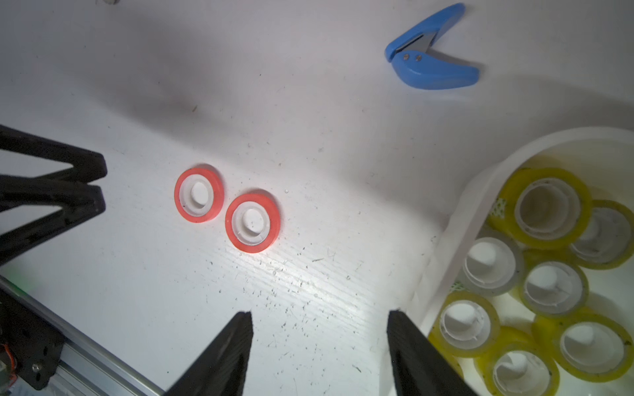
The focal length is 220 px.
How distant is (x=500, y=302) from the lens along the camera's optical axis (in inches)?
7.09

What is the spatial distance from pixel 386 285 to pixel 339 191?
89 millimetres

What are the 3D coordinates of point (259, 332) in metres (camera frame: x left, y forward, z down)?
(0.057, 0.222, 0.127)

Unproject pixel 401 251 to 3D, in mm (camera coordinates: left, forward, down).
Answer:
(-74, 194, 45)

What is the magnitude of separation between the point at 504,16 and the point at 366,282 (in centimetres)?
23.0

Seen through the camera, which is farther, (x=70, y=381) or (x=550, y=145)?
(x=70, y=381)

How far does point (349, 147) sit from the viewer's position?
199mm

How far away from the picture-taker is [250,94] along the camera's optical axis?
214mm

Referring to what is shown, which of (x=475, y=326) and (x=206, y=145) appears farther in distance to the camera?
(x=206, y=145)

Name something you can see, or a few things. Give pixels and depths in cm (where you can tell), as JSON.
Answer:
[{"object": "blue cutter", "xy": [431, 65], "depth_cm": 16.4}, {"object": "clear rolls", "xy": [548, 177]}]

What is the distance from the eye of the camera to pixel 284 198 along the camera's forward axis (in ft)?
0.694

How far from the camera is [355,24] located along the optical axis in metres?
0.194

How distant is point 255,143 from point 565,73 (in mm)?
256

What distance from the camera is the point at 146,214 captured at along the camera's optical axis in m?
0.240

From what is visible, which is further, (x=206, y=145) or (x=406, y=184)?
(x=206, y=145)

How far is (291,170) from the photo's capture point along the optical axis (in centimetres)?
20.9

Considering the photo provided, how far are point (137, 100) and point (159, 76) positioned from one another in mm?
35

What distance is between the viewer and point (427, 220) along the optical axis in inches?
7.45
